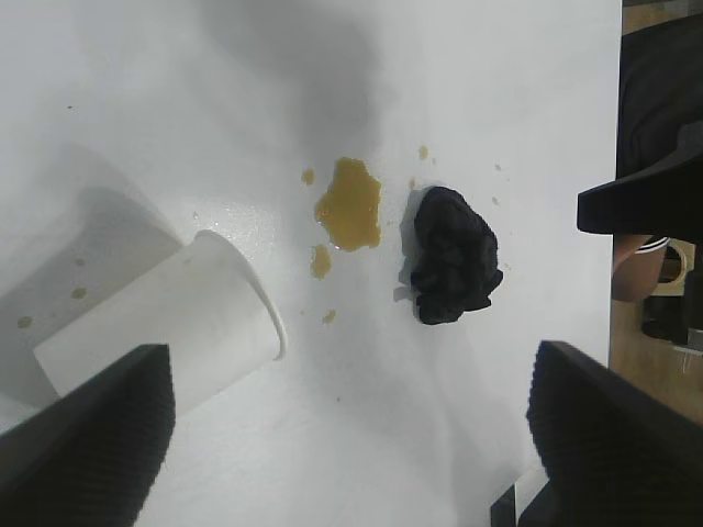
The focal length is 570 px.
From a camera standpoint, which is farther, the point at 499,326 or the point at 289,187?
the point at 499,326

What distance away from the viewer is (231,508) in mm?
313

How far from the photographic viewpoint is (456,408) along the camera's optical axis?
18.65 inches

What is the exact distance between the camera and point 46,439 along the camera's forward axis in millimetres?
81

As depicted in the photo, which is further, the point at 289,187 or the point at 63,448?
the point at 289,187

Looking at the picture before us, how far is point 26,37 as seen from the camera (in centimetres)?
21.4

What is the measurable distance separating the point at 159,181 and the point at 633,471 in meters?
0.227

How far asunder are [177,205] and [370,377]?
186 mm

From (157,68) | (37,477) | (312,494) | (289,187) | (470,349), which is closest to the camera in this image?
(37,477)

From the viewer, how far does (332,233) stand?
34.3cm

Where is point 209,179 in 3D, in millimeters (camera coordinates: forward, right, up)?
(278, -73, 34)

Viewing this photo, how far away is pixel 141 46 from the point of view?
24.6 cm

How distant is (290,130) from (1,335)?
0.167 metres

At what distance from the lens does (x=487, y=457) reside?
52.4 cm

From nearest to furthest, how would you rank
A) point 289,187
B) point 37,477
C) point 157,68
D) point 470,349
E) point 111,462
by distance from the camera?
point 37,477 < point 111,462 < point 157,68 < point 289,187 < point 470,349

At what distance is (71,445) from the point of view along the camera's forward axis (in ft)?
0.269

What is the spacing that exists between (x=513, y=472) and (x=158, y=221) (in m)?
0.459

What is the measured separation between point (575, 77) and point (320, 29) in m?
0.338

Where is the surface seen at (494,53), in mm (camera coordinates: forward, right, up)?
(449, 107, 154)

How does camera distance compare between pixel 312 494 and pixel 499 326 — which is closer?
pixel 312 494

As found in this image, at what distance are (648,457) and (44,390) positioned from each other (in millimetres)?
230

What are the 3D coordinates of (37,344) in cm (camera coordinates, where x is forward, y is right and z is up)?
(23.0, -12.9, -3.9)

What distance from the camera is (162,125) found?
0.257 m
